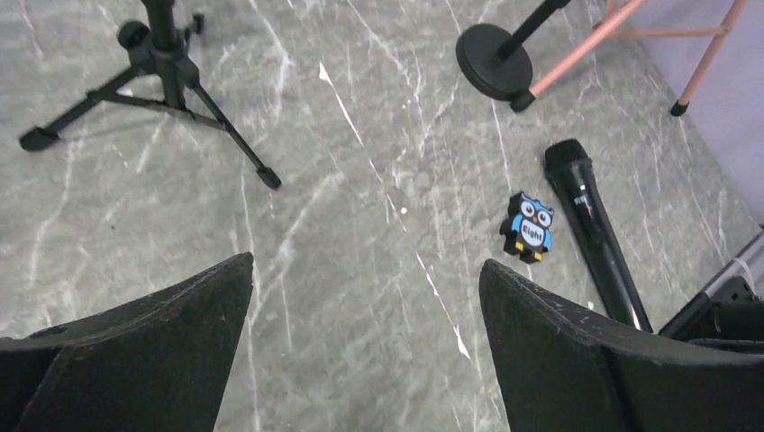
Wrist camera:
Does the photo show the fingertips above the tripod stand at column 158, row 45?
No.
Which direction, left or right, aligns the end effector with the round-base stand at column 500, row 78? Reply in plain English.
Looks like right.
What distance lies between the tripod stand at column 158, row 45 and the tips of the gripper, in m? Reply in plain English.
Distance is 0.211m.
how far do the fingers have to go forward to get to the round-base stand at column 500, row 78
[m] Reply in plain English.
Still 0.355m.
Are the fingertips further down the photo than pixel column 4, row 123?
Yes.
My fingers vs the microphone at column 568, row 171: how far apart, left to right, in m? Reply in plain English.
From here, 0.216m right.
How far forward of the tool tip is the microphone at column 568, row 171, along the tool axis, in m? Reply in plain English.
The microphone at column 568, row 171 is 0.240m ahead.
